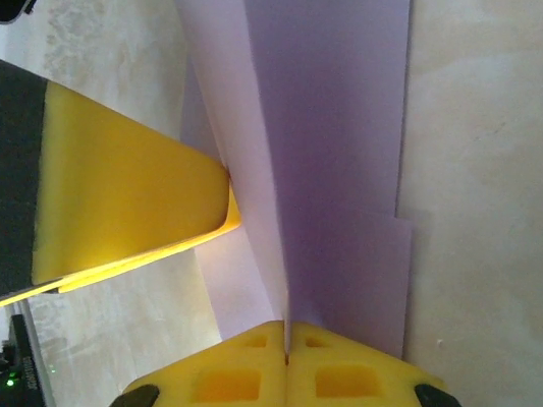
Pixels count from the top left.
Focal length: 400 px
the spot at pixel (296, 129) depth value - 104 mm
the spot at pixel (7, 381) depth value - 367 mm
the spot at pixel (286, 185) depth value - 106 mm
the spot at pixel (347, 297) depth value - 91 mm
the spot at pixel (80, 258) depth value - 71 mm
the spot at pixel (364, 275) depth value - 88 mm
the spot at pixel (60, 196) distance to camera - 70 mm
